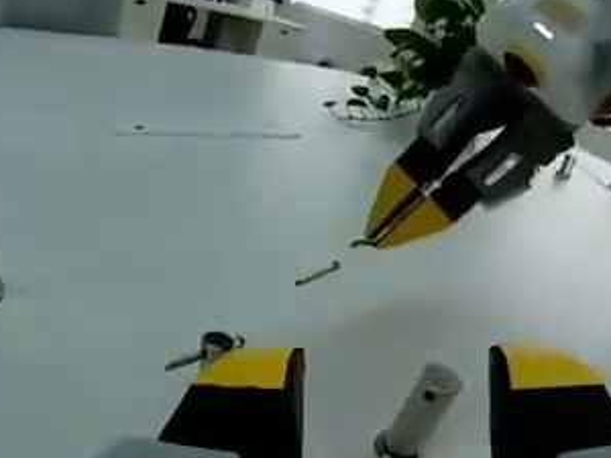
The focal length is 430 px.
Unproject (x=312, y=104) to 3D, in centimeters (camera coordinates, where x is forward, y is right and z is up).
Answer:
(85.6, 1.1, 25.2)

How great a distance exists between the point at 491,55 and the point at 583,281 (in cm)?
38.9

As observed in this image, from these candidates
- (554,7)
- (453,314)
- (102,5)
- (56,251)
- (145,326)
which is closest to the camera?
(554,7)

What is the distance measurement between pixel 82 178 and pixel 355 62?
3.299 m

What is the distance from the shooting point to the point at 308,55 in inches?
148.12

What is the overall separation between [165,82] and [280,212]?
17.07 inches

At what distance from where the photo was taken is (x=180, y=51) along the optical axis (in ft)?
3.226

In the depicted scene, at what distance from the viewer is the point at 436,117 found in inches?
9.23

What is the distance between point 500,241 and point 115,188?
1.450ft

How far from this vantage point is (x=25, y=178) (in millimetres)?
331

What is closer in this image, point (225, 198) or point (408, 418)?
point (408, 418)

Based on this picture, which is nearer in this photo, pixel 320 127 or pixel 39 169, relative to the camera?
pixel 39 169

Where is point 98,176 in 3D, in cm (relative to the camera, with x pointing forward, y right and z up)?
(37.8, -20.0, 4.2)

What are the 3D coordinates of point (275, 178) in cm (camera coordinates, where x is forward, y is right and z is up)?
(49.5, -3.4, 5.8)

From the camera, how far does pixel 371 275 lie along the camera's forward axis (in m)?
0.368

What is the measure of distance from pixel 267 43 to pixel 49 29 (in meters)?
2.485

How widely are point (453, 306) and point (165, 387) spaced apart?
0.245 m

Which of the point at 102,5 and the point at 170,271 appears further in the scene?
the point at 102,5

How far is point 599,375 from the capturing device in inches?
11.64

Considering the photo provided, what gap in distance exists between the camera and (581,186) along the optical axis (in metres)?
0.936

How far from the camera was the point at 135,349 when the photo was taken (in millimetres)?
232

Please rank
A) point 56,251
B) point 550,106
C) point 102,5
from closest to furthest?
point 550,106 < point 56,251 < point 102,5

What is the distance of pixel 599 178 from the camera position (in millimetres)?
1137
